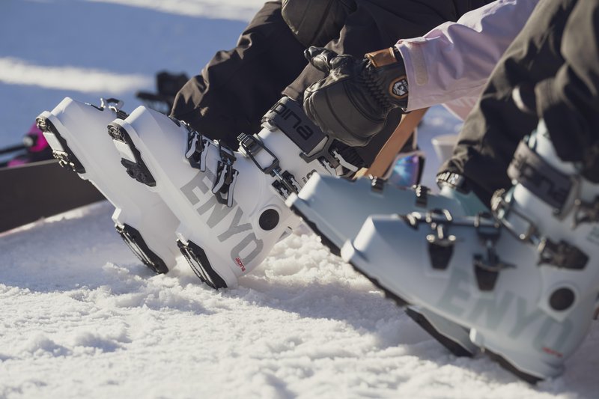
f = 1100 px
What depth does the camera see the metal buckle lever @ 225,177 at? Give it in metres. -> 1.583 metres.
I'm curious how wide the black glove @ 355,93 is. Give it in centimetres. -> It's about 12.7 centimetres across.
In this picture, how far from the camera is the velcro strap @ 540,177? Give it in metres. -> Roughly 1.193 metres.
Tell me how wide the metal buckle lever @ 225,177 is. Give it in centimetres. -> It's about 2.9 centimetres across.
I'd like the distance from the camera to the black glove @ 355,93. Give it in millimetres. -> Roughly 1468 millimetres from the viewpoint.
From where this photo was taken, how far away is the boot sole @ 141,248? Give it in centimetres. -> I'd estimate 166.9 centimetres.
